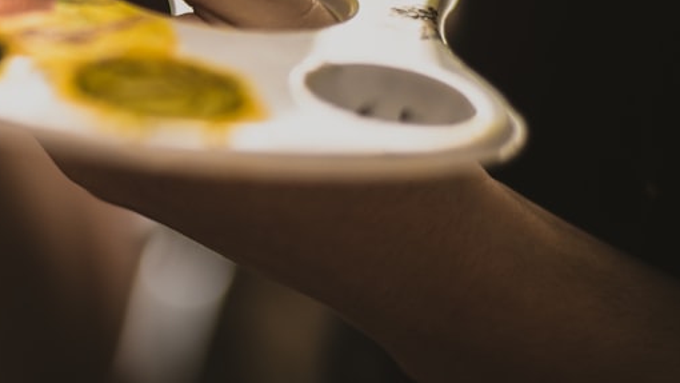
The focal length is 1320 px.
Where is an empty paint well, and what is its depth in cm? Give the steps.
Pixel: (390, 94)
Edges: (307, 78), (476, 112)
Span in pixels = sqrt((476 - 307)**2 + (112 - 78)**2) = 172 px
Actual span ~ 3.7 cm
Depth = focal length * actual span / span in pixels = 1320 * 3.7 / 172 = 28.4 cm
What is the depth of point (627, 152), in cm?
36.5
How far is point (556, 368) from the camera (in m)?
0.351
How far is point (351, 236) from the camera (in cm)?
32.0
